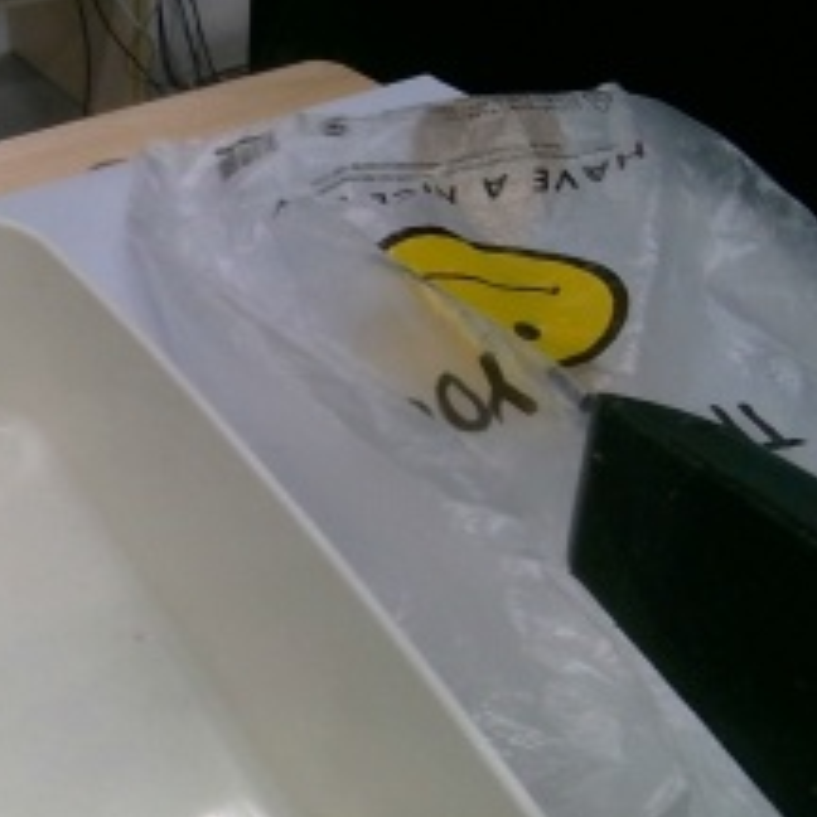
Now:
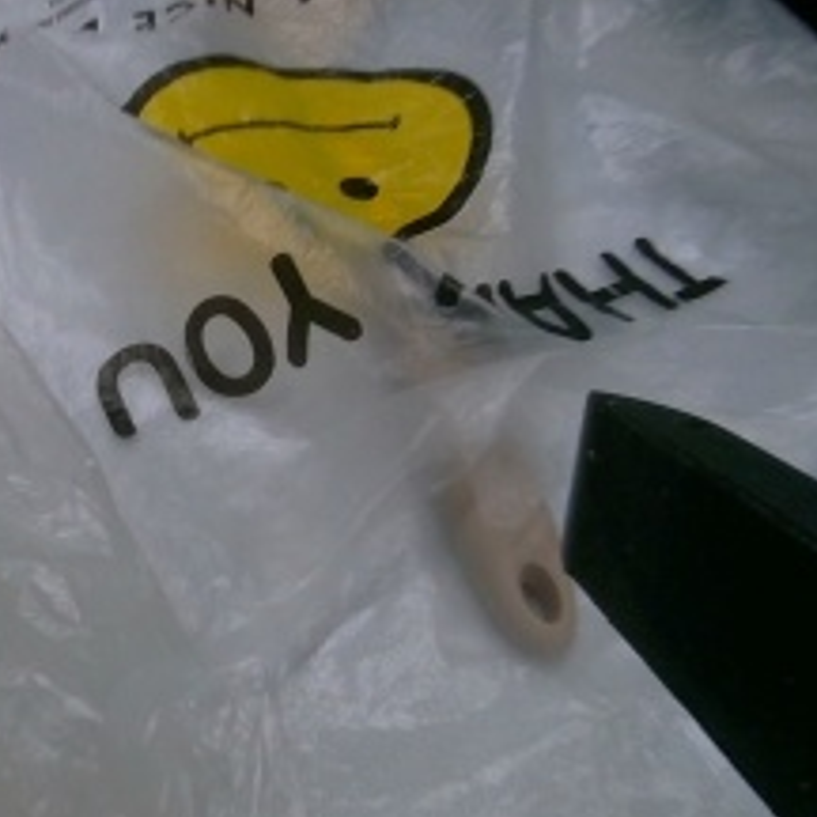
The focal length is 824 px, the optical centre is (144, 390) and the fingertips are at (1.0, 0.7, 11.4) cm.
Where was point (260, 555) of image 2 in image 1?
[488, 527]
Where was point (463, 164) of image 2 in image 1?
[604, 326]
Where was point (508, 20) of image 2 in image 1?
[645, 234]
